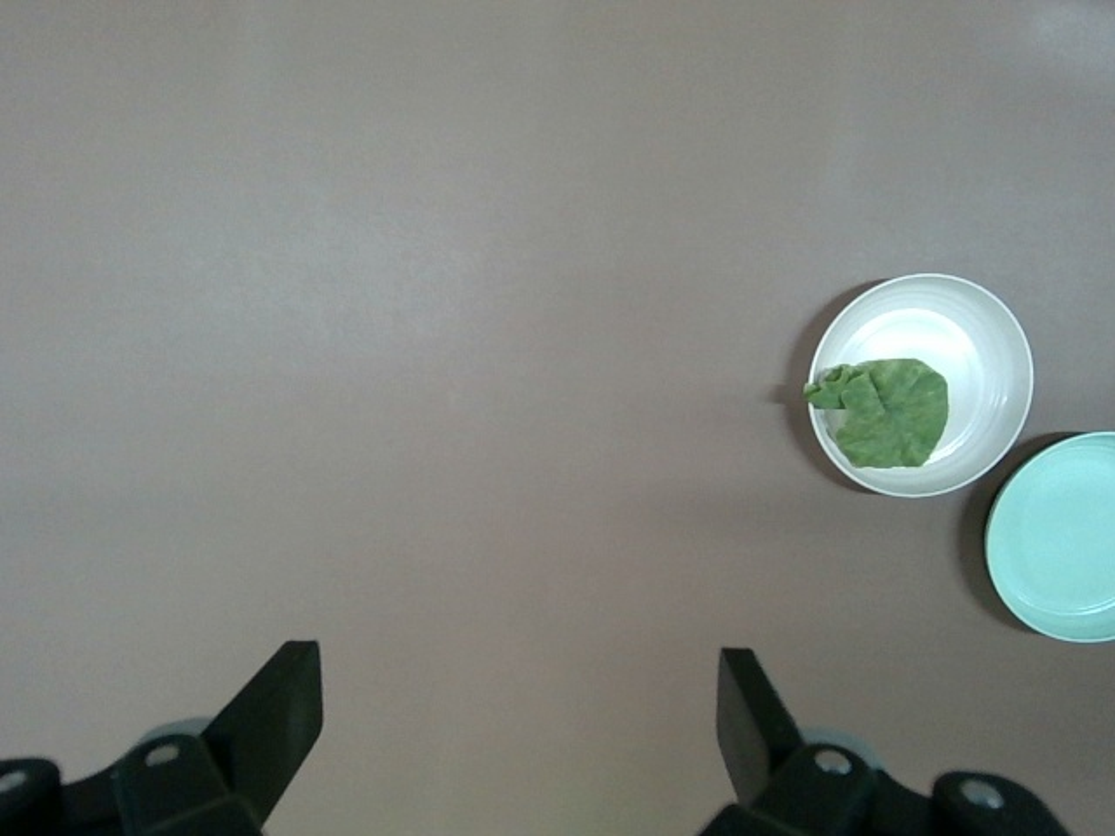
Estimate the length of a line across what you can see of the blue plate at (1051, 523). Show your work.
Real size ≈ 17.8 cm
Edge pixels: (1050, 448), (1050, 634)
Size in the image = 634 − 448 = 186 px
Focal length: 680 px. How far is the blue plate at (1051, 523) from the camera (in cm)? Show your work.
Depth = focal length × real size / size in the image = 680 × 17.8 / 186 = 65.1 cm
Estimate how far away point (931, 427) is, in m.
0.605
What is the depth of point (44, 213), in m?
0.605
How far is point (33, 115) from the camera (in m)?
0.594
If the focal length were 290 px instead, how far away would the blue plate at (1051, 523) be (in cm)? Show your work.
Depth = focal length × real size / size in the image = 290 × 17.8 / 186 = 27.8 cm
